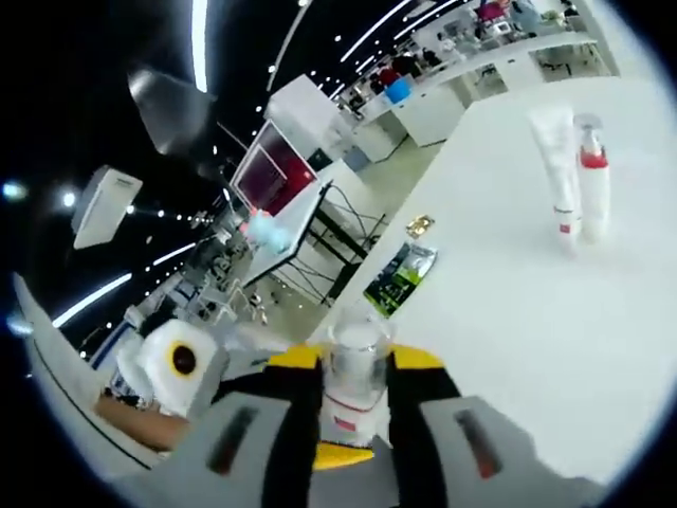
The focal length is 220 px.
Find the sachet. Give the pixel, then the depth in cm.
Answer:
[400, 277], 41.9 cm

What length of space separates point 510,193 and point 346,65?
6008 mm

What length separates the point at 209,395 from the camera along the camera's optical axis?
0.113m

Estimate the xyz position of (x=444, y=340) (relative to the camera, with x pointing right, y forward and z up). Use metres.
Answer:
(0.126, 0.271, -0.128)

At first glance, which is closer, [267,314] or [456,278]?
[456,278]

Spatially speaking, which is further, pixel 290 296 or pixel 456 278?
pixel 290 296

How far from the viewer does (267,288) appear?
3.250 meters

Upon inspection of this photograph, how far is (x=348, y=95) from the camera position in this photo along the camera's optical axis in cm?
446.7

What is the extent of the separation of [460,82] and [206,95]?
3129mm

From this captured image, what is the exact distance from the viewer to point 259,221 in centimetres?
43.9

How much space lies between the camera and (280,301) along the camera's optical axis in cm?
279.1

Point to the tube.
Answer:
(557,180)

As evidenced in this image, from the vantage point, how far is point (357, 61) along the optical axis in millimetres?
4188

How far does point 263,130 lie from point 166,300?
5.674 meters

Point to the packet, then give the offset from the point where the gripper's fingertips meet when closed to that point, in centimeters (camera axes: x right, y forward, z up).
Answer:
(420, 224), offset (14.0, 36.0, 10.8)

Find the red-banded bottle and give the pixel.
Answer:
(592, 180)

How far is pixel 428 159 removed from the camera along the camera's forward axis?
250.5 centimetres

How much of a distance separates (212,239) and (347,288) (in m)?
5.593

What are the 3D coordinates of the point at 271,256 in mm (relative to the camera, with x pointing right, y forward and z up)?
(-209, 538, -22)

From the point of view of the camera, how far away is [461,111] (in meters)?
2.091

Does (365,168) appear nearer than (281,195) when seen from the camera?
No
